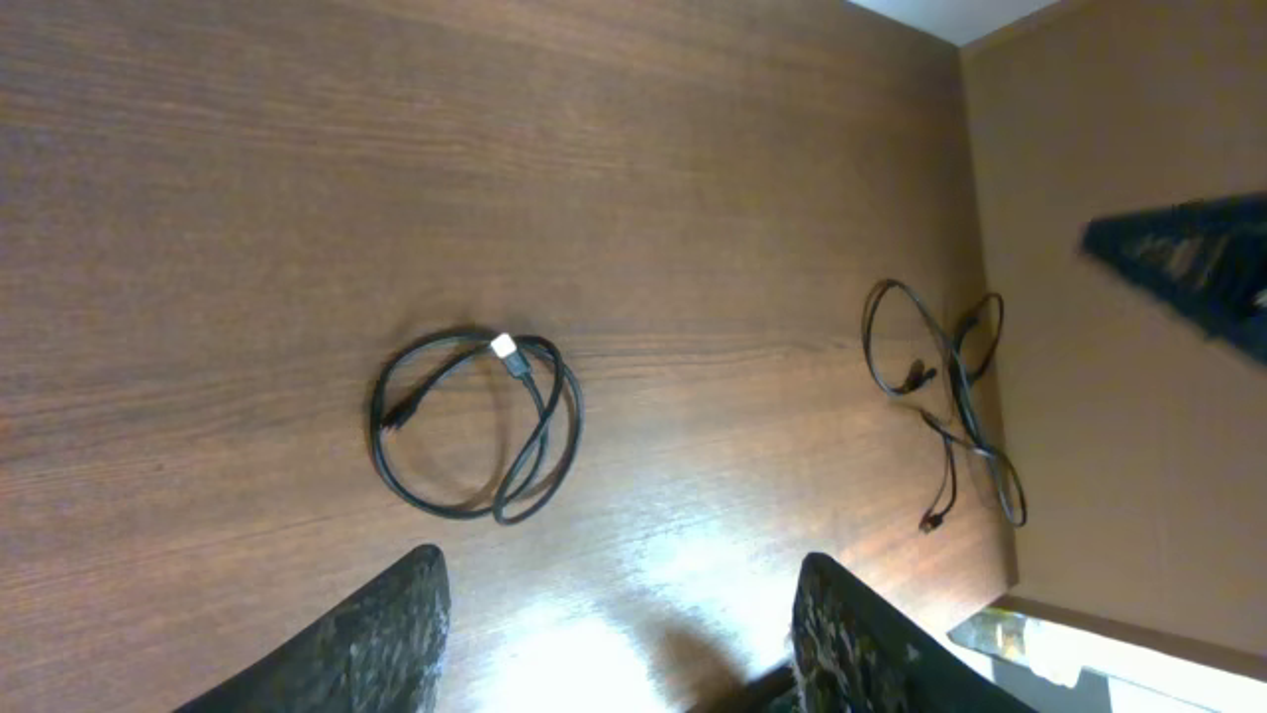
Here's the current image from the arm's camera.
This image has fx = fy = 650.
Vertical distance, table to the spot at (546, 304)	0.0 inches.
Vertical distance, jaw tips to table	14.4 inches.
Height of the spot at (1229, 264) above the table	15.3 inches.
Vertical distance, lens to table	17.5 inches.
